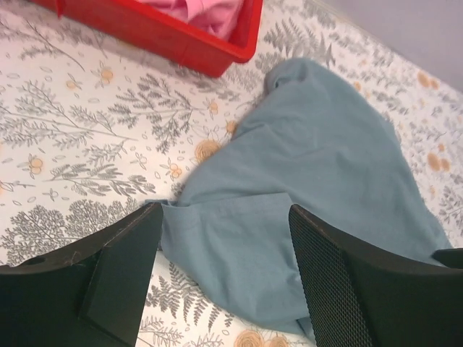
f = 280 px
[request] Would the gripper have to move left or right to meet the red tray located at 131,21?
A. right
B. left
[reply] B
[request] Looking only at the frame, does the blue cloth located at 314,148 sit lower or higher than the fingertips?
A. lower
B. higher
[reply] B
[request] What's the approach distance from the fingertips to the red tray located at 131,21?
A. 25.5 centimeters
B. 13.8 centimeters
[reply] A
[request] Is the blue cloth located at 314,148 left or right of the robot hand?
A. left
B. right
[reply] B
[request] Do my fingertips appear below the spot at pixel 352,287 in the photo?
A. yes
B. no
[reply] B
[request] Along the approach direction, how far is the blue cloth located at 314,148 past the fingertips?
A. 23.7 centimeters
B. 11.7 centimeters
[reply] A
